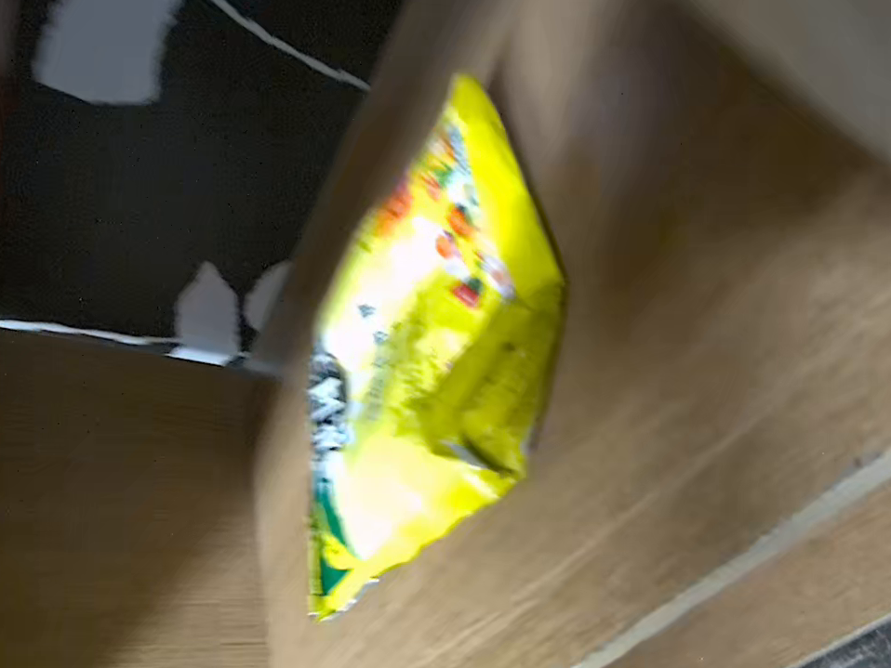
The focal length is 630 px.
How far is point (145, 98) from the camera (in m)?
0.332
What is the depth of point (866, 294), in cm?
10.7
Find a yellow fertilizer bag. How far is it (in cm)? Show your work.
Pixel: (442, 313)
Edge pixels: (379, 574), (491, 103)
Size in pixels = √((491 − 379)² + (574 − 103)²) = 484 px
Real size ≈ 14.1 cm
Distance = focal length × real size ÷ size in pixels = 630 × 14.1 ÷ 484 = 18.4 cm
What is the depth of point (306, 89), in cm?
36.2
